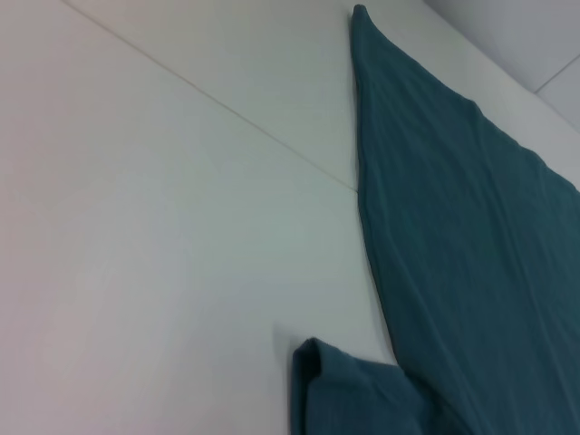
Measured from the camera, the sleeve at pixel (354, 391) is 248 millimeters away.
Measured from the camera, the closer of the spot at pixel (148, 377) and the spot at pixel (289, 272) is the spot at pixel (148, 377).
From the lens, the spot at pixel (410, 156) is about 454 millimeters away.
